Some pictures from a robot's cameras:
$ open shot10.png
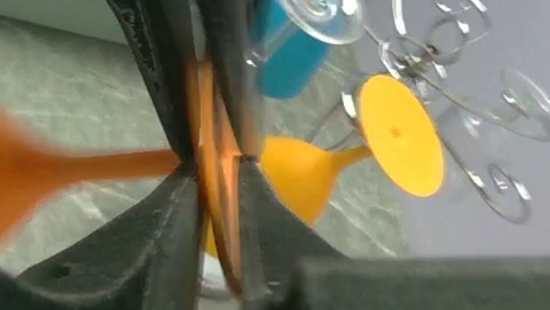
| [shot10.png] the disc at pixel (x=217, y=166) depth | 5.2 inches |
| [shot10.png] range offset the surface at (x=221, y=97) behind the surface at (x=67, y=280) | 2.4 inches |
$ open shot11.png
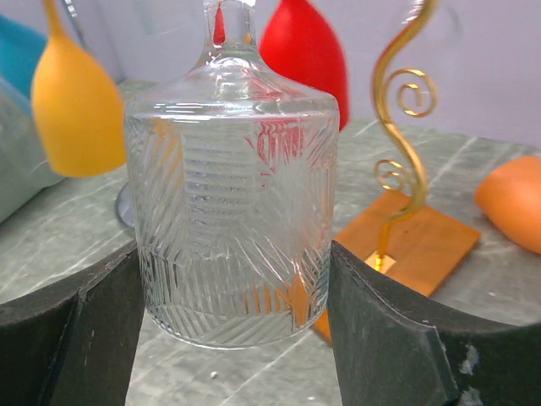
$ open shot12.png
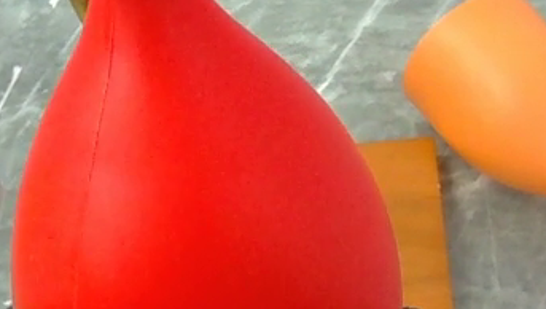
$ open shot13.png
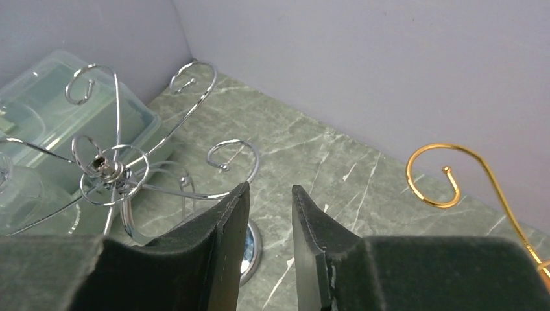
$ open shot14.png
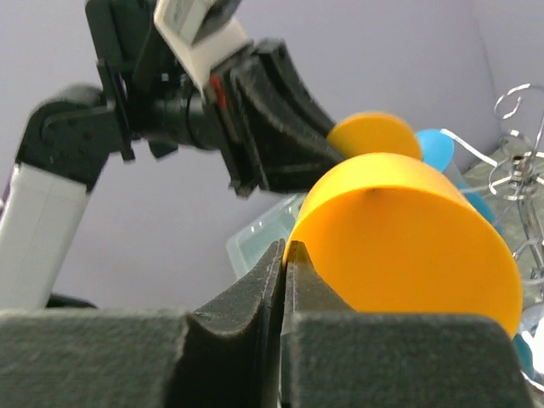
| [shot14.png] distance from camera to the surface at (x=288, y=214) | 26.5 inches |
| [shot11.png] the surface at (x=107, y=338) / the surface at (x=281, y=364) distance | 11.9 inches |
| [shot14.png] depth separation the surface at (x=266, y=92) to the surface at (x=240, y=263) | 16.1 inches |
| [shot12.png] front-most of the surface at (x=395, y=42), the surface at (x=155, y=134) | The surface at (x=155, y=134) |
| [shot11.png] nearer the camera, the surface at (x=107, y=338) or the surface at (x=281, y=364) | The surface at (x=107, y=338) |
